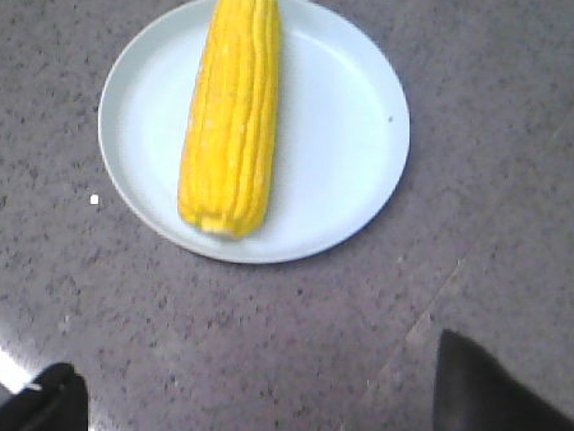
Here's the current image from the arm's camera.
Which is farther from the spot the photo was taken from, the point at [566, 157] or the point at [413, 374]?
the point at [566, 157]
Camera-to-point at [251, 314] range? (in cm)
34.9 centimetres
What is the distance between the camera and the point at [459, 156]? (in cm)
39.7 centimetres
